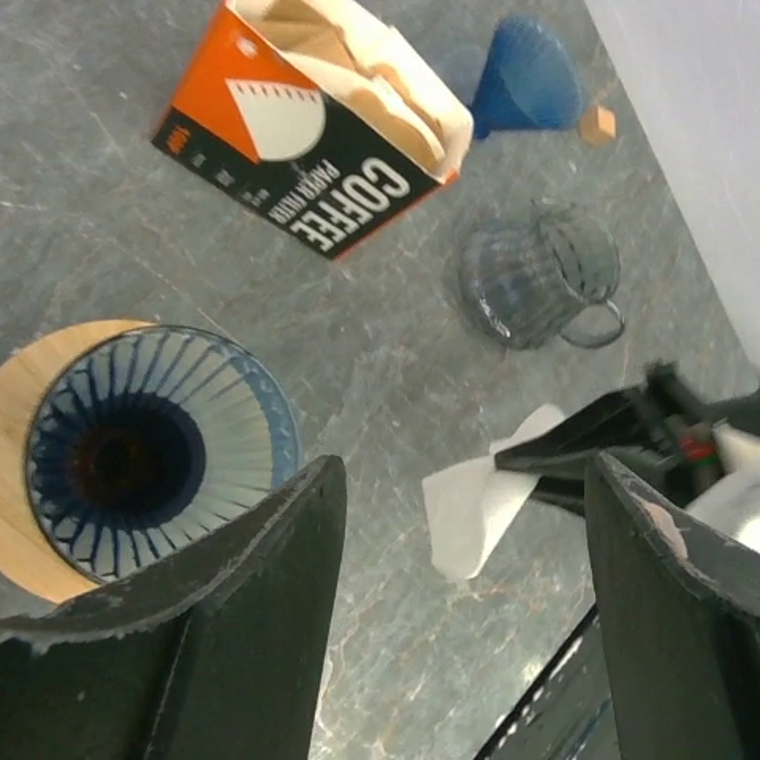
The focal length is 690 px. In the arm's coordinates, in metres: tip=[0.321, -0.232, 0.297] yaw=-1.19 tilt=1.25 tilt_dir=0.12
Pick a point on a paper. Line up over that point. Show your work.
Paper: at (477, 497)
Where the gripper would land: (146, 532)
Error right in the picture ~ 0.123 m
Error up in the picture ~ 0.015 m
Picture right, in the arm's axes = (cos(yaw), sin(yaw)) = (cos(-1.19), sin(-1.19)) = (0.372, -0.928)
Picture up, in the arm's axes = (-sin(yaw), cos(yaw)) = (0.928, 0.372)
Move = error right * picture right + error up * picture up = 0.123 * (0.372, -0.928) + 0.015 * (0.928, 0.372) = (0.060, -0.109) m
Target = tip + move = (0.321, -0.232) + (0.060, -0.109) = (0.381, -0.341) m
Length of the move = sqrt(0.060**2 + (-0.109)**2) = 0.124 m
Already lined up (within 0.02 m)? 0.124 >= 0.02, so no
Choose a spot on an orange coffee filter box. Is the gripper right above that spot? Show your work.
Orange coffee filter box: at (319, 122)
Where the gripper would land: (146, 532)
Error right in the picture ~ 0.034 m
Error up in the picture ~ 0.204 m
Picture right, in the arm's axes = (cos(yaw), sin(yaw)) = (cos(-1.19), sin(-1.19)) = (0.372, -0.928)
Picture up, in the arm's axes = (-sin(yaw), cos(yaw)) = (0.928, 0.372)
Move = error right * picture right + error up * picture up = 0.034 * (0.372, -0.928) + 0.204 * (0.928, 0.372) = (0.202, 0.044) m
Target = tip + move = (0.321, -0.232) + (0.202, 0.044) = (0.523, -0.188) m
Length of the move = sqrt(0.202**2 + 0.044**2) = 0.207 m
Lined up (within 0.02 m)? 0.207 >= 0.02, so no
